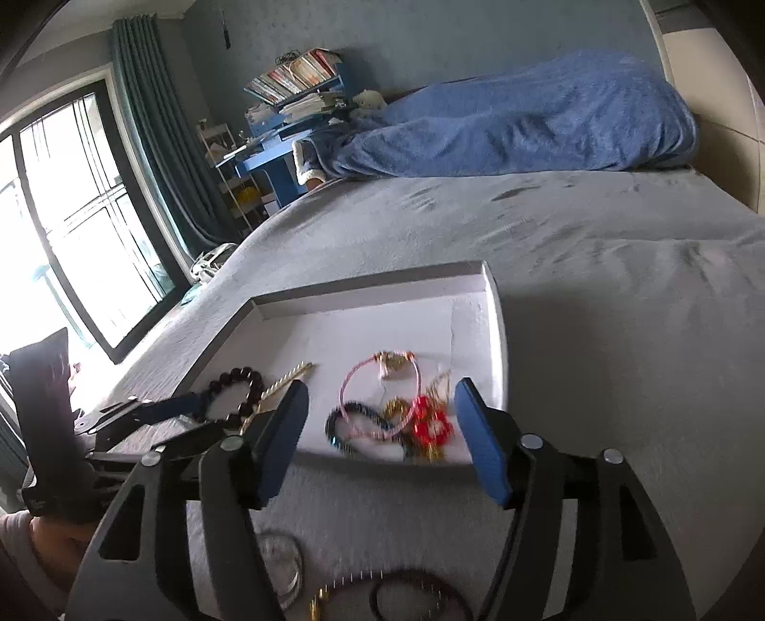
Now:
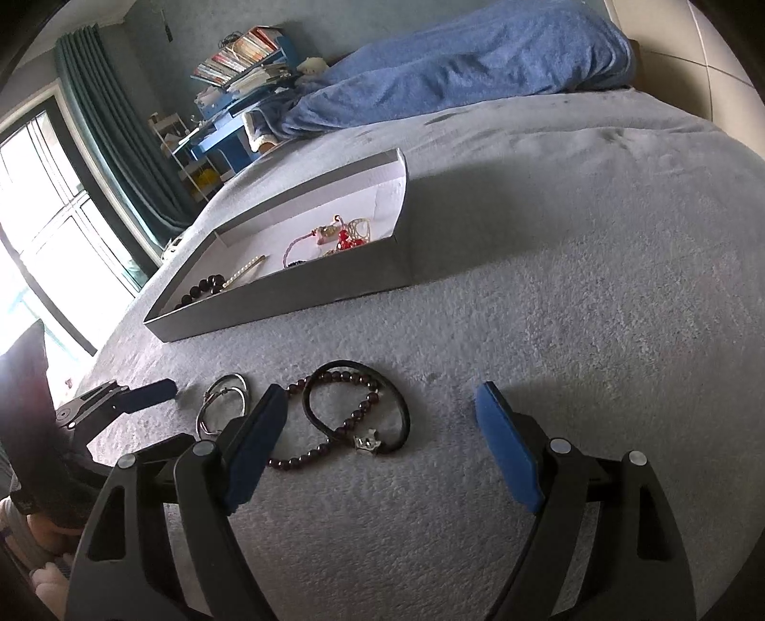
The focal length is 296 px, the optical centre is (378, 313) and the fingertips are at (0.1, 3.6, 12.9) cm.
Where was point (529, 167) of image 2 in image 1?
[621, 306]
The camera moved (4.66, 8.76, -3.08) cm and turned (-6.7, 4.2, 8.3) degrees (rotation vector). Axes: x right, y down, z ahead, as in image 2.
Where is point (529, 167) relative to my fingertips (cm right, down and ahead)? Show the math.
Same point in image 1: (621, 306)
Lens distortion: too large to triangulate
Estimated depth ≈ 24.0 cm
Right of the camera ≈ 15.0 cm
Down from the camera ≈ -14.6 cm
From the fingertips = (right, down, depth) - fingertips = (15.0, -14.6, 24.0) - (0.1, 3.6, 12.9) = (14.9, -18.2, 11.1) cm
If I closed now, would that point be between the fingertips? no
